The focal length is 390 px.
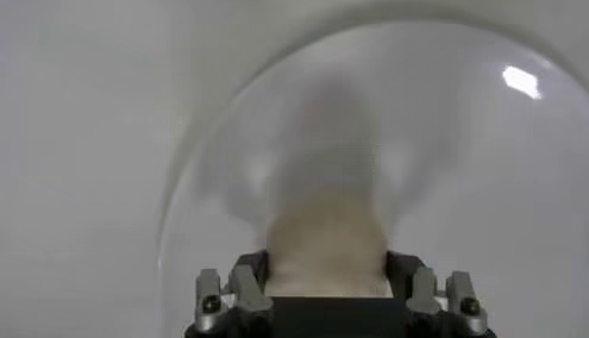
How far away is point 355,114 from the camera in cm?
24.3

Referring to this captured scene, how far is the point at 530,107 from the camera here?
245 mm

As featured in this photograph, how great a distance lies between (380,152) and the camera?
0.251 m

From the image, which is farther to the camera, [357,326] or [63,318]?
[63,318]

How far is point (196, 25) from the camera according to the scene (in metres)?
0.251

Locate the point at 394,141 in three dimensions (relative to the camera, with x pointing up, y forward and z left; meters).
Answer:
(0.018, 0.250, -0.065)

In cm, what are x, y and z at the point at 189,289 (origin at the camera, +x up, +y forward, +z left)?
(-7.7, 25.1, 6.7)

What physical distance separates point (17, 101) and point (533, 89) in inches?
12.95

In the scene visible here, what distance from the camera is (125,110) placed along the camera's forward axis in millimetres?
251

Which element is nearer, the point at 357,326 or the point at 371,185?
the point at 357,326

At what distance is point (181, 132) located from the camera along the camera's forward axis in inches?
9.93

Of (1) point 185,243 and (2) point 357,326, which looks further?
(1) point 185,243

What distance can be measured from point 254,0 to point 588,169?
0.808ft

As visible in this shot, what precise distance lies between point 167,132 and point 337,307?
158 mm

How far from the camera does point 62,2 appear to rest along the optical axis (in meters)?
0.248

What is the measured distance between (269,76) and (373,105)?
0.219 ft

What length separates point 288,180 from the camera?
0.821 feet
